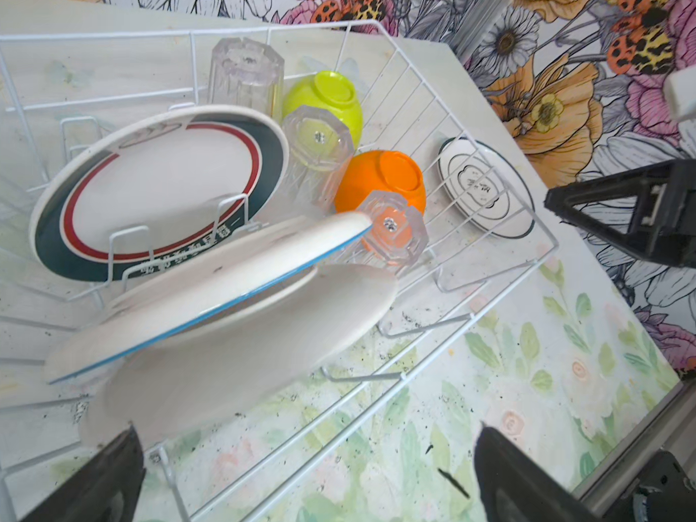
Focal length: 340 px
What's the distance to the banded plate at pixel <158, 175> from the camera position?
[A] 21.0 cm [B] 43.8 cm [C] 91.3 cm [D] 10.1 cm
[A] 21.0 cm
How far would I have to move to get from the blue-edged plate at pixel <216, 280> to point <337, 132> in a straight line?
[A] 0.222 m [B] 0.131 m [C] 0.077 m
[A] 0.222 m
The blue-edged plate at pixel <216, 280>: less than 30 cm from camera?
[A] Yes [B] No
[A] Yes
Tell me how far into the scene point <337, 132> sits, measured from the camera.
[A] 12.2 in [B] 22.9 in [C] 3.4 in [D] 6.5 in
[A] 12.2 in
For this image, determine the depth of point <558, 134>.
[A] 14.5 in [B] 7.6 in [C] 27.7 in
[C] 27.7 in
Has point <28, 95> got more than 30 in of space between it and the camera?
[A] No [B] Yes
[A] No
